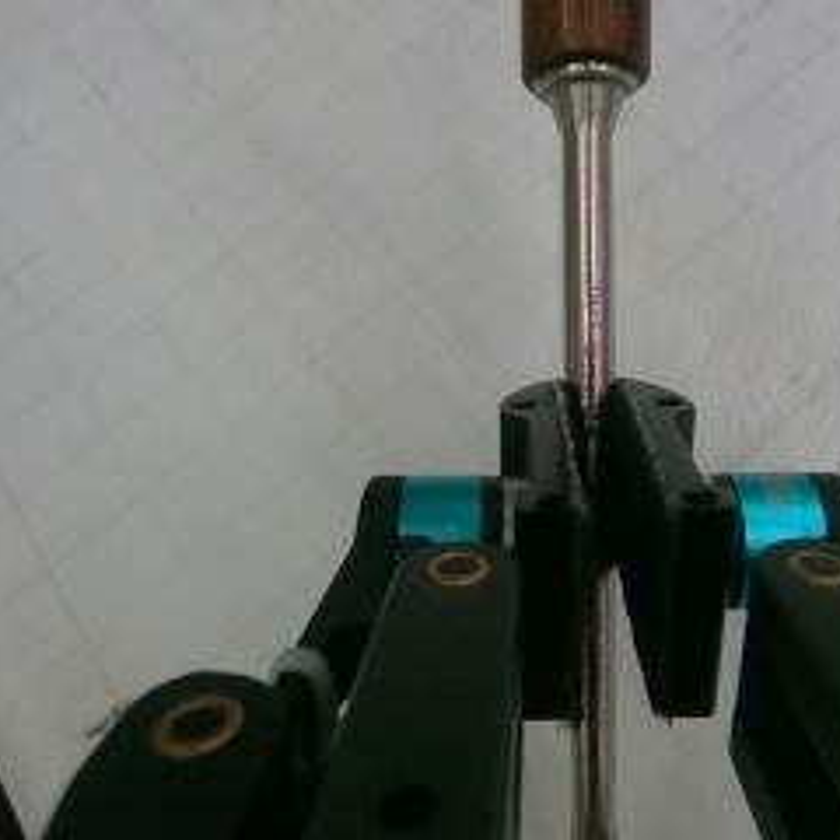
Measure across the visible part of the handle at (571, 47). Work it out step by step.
Physical size ≈ 1.5 cm
Edges: (523, 47), (649, 47)
Size in pixels = 649 − 523 = 126 px
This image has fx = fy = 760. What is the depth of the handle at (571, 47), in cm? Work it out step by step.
Distance = focal length × physical size / size in pixels = 760 × 1.5 / 126 = 9.0 cm
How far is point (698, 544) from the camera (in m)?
0.072
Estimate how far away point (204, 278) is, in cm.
18.3
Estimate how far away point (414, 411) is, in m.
0.161
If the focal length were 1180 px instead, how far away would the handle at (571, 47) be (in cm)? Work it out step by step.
Distance = focal length × physical size / size in pixels = 1180 × 1.5 / 126 = 14.0 cm
